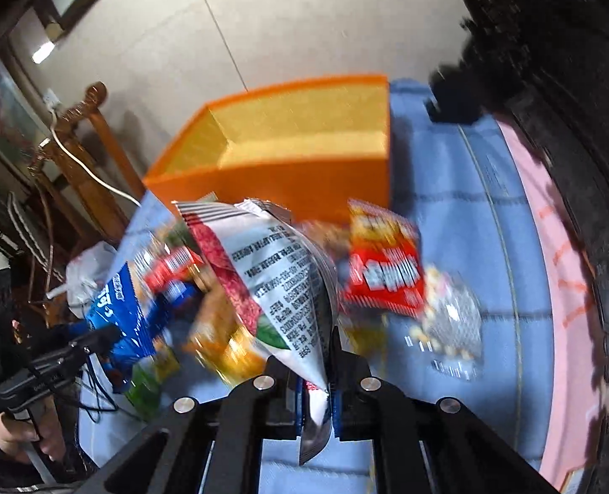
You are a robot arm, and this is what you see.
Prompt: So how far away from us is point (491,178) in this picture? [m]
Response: around 0.306 m

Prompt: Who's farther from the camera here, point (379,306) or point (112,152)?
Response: point (112,152)

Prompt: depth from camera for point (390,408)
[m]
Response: around 0.058 m

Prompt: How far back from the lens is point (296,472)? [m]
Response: around 0.192 m

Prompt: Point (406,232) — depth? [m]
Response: around 0.269 m

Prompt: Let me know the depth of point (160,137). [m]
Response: around 0.633 m

